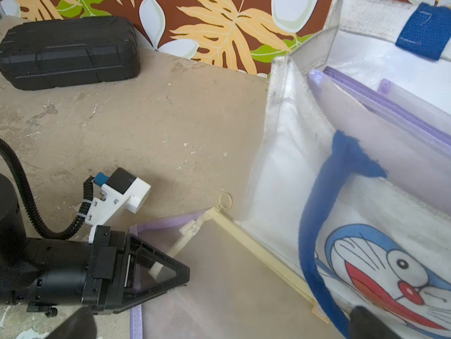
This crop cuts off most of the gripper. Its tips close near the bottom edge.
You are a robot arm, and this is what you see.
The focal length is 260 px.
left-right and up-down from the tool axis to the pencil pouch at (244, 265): 2.8 centimetres right, 15.3 centimetres down
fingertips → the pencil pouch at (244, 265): 24.0 centimetres
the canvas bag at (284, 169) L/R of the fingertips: right
